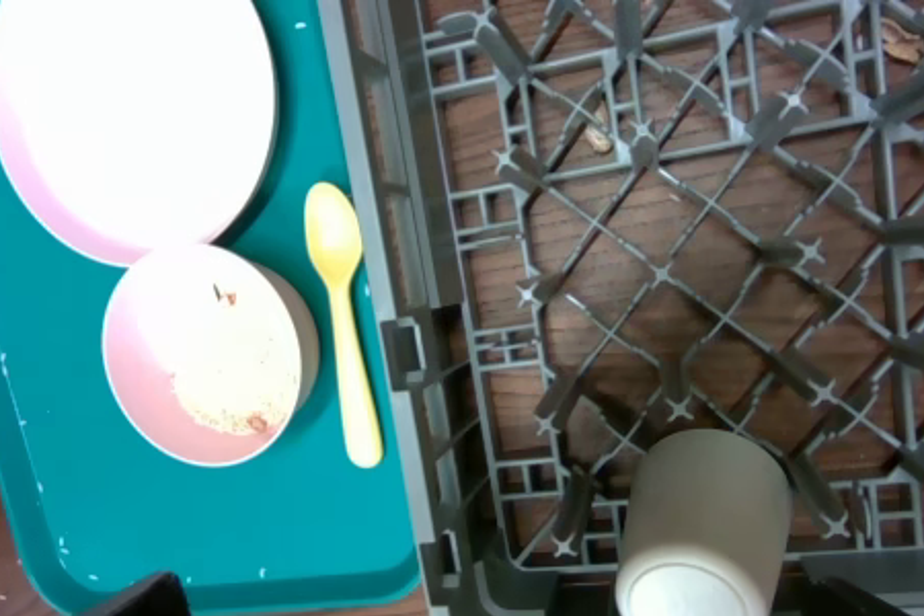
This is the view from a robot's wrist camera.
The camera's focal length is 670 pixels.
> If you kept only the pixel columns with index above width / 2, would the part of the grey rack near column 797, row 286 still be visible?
Yes.
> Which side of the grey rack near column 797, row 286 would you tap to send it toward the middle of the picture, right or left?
Right.
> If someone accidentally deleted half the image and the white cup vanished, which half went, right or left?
Right.
